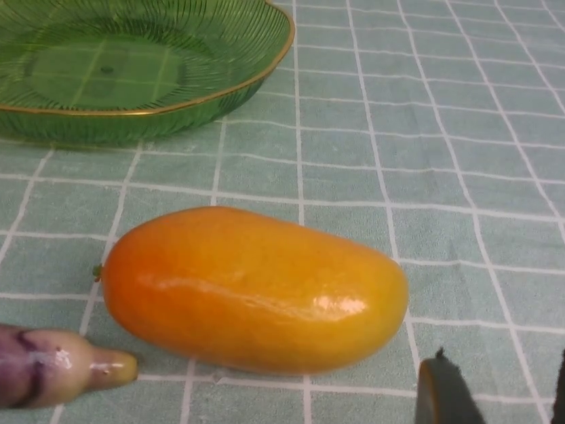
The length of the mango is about 11cm.
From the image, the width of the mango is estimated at 6cm.
